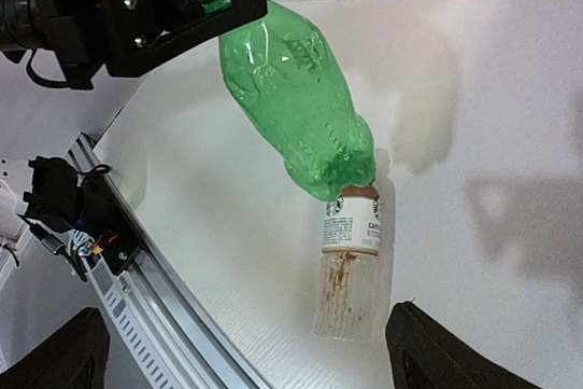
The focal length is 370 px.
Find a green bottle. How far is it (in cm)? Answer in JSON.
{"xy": [285, 79], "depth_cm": 18.5}
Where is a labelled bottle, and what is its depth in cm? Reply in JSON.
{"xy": [346, 288], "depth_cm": 28.1}
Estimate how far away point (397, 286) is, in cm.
30.4
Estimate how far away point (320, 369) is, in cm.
30.4
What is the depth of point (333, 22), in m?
0.475
